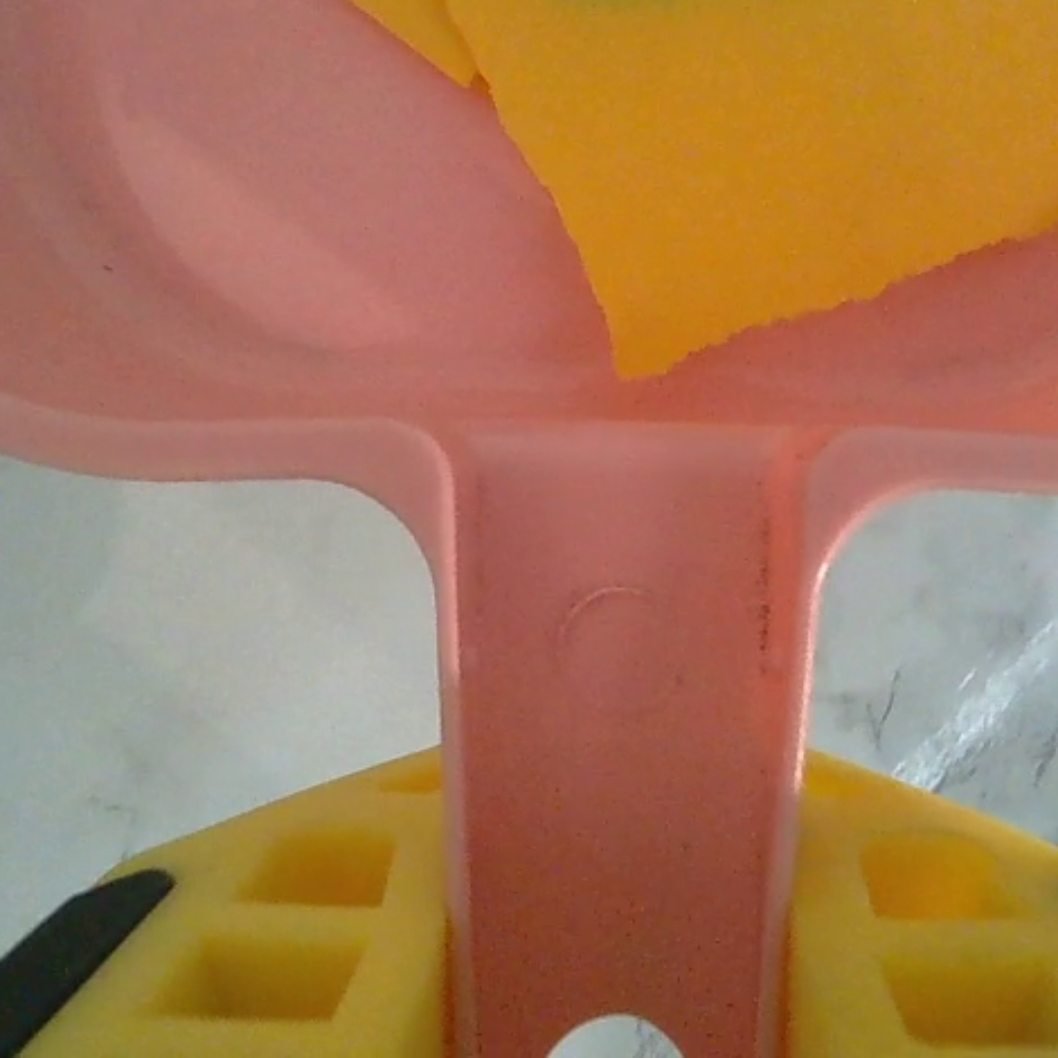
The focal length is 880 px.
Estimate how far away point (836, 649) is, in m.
0.197
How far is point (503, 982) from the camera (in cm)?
6.8
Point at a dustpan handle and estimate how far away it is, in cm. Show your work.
Pixel: (629, 595)
Edges: (444, 741), (802, 741)
Size in the image = 802 - 444 = 358 px
Physical size: about 2.6 cm
Distance from the camera = focal length * physical size / size in the image = 880 * 2.6 / 358 = 6.4 cm
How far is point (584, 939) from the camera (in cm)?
6.8
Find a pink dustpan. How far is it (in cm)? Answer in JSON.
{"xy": [219, 241], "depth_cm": 8.6}
